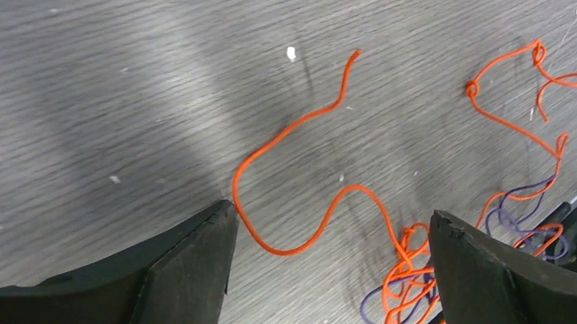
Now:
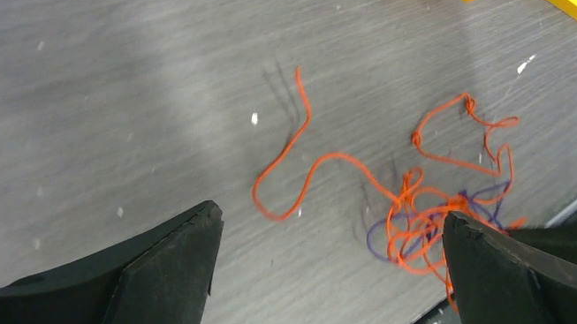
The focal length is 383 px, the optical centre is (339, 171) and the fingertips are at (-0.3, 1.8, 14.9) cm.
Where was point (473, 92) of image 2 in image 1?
[532, 34]
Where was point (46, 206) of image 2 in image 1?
[4, 173]
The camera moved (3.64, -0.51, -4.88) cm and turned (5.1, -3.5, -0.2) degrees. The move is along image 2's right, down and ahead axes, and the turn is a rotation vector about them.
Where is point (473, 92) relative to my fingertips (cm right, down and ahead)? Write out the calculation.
Same point in image 1: (532, 34)
Lens distortion: small
Corrected for the turn = (532, 34) rotated by (-5.1, 3.5, 0.2) degrees = (557, 68)
Shift in x = 557 - 473 = 84 px
Pixels from centre = 557 - 339 = 218 px
Depth = (focal length × move right - pixels from centre × move ahead) / shift = (383 × 3.64 - 218 × (-4.88)) / 84 = (1394.12 - (-1063.84)) / 84 = 2457.96 / 84 = 29.3 cm
Right of the camera = (x - centre x) × depth / focal length = (473 - 339) × 29.3 / 383 = 10.3 cm
Down from the camera = (y - centre y) × depth / focal length = (92 - 171) × 29.3 / 383 = -6.0 cm
Offset = (right, down, depth) - fingertips = (10.3, -6.0, 29.3) - (-0.3, 1.8, 14.9) = (10.6, -7.8, 14.4) cm
Between the fingers? no
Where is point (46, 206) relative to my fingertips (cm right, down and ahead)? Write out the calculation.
Same point in image 1: (4, 173)
Lens distortion: small
Corrected for the turn = (4, 173) rotated by (-5.1, 3.5, 0.2) degrees = (42, 205)
Shift in x = 42 - 46 = -4 px, too small to triangulate
Depth ≈ 16.7 cm
Right of the camera = (x - centre x) × depth / focal length = (46 - 339) × 16.7 / 383 = -12.8 cm
Down from the camera = (y - centre y) × depth / focal length = (206 - 171) × 16.7 / 383 = 1.5 cm
Offset = (right, down, depth) - fingertips = (-12.8, 1.5, 16.7) - (-0.3, 1.8, 14.9) = (-12.5, -0.3, 1.8) cm
Between the fingers? no
